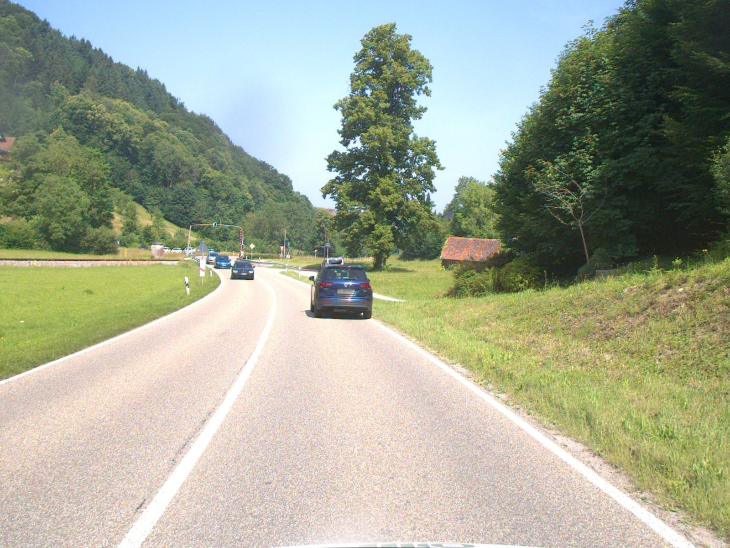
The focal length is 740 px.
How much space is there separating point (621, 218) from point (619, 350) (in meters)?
19.0

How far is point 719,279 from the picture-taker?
38.4ft

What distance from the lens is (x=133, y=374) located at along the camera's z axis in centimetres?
1056

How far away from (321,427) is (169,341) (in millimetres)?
8654

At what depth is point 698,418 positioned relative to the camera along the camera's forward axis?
6958 mm

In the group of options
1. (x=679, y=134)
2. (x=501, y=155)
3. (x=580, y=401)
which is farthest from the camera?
(x=501, y=155)

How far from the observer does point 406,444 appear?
21.7 feet

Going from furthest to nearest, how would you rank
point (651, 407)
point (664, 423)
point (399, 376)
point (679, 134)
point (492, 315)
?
point (679, 134) > point (492, 315) > point (399, 376) > point (651, 407) > point (664, 423)

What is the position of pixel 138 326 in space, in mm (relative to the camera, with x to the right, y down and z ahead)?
(-5608, 1229, 18303)

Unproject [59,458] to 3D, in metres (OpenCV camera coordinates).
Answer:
(-2.43, 1.40, 5.91)

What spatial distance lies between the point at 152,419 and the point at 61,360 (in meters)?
5.27

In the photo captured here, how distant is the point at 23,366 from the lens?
36.3 ft

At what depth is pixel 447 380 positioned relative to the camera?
34.1 feet

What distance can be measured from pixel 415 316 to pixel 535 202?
33.7ft

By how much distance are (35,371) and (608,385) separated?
7997 millimetres

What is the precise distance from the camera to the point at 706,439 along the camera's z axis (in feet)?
20.4

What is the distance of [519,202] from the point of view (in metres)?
30.4

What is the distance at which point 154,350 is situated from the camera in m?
13.6

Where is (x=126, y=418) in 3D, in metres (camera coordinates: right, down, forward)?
(-2.41, 1.40, 7.51)

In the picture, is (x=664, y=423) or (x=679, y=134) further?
(x=679, y=134)

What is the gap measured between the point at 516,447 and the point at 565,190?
21.7 meters

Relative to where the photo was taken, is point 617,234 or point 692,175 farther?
point 617,234

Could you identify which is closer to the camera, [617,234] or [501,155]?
[617,234]
